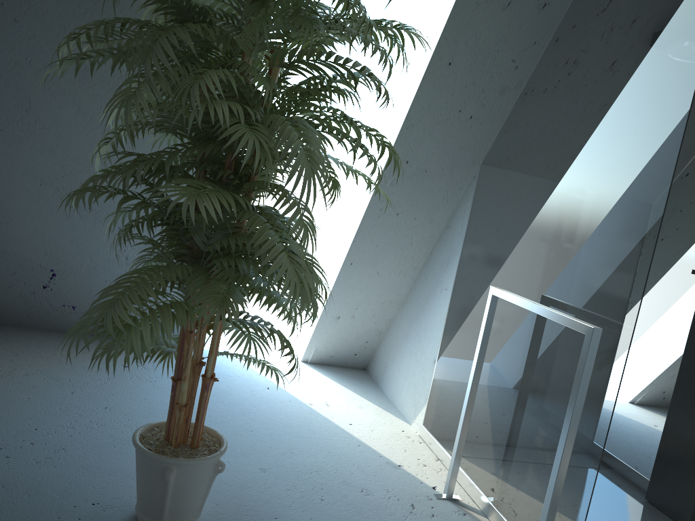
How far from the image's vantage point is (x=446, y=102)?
2611 millimetres

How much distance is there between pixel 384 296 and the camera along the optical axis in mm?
3469

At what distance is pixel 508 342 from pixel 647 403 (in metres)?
1.08

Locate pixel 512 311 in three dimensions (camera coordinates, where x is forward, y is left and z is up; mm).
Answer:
(2367, -650, -199)

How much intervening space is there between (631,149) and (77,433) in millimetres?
2205

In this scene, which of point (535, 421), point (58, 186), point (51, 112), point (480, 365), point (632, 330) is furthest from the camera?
point (58, 186)

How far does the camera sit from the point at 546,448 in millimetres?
2022

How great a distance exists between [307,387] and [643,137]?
86.9 inches

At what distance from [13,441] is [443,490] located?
1632mm

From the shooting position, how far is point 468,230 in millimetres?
2857

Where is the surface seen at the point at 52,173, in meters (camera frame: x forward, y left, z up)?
(2.72, 1.33, 0.39)

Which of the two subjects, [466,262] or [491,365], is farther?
[466,262]

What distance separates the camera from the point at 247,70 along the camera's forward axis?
5.03 feet

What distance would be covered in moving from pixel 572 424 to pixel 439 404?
3.77 ft

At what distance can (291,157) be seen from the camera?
4.40ft

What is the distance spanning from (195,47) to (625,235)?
1385mm

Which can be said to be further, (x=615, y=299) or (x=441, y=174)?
(x=441, y=174)

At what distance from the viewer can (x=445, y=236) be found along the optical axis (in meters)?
3.10

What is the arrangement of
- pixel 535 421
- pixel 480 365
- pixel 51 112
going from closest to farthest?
pixel 535 421
pixel 480 365
pixel 51 112

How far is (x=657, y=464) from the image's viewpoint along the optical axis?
9.00 ft

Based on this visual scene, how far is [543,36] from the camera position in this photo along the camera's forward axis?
2.43 m

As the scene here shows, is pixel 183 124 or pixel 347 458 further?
pixel 347 458

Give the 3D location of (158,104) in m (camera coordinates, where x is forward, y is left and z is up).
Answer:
(1.40, 0.44, 0.36)
